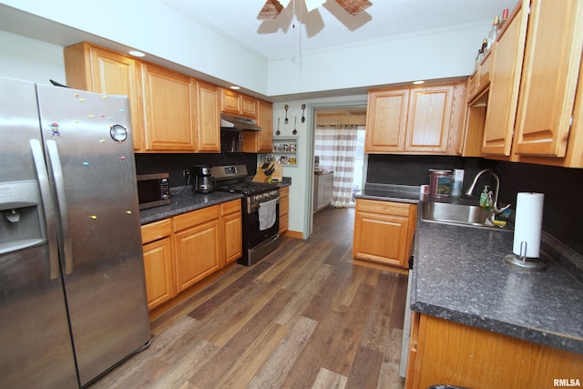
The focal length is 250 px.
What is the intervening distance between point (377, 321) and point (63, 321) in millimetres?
2118

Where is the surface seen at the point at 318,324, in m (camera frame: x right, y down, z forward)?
(0.22, 1.07, 2.06)

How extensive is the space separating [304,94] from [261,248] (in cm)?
204

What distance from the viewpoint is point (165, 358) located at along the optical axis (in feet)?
5.55

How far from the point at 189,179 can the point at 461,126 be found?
303 centimetres

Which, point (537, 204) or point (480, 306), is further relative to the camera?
point (537, 204)

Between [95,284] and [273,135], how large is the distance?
9.88ft

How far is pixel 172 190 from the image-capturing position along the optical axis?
9.12 ft

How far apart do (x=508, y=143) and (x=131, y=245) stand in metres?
2.10

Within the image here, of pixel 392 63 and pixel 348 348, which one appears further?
pixel 392 63

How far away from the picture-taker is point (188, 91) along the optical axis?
2.48 meters

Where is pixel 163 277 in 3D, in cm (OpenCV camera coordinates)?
(-105, 68, 206)

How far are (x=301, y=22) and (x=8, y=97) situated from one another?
2.14 meters

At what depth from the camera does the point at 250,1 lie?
196 centimetres

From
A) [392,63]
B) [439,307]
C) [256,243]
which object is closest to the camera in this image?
[439,307]

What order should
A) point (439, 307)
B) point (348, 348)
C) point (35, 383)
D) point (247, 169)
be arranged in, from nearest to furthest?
point (439, 307), point (35, 383), point (348, 348), point (247, 169)

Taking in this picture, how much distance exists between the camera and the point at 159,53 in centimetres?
201

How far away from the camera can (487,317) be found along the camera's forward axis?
2.62ft

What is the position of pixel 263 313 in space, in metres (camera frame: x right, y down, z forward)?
(-0.24, 1.03, 2.18)

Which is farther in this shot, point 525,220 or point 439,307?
point 525,220

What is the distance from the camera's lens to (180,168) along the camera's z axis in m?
2.86

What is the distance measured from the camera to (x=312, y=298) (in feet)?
7.95

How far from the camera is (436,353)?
0.91 m
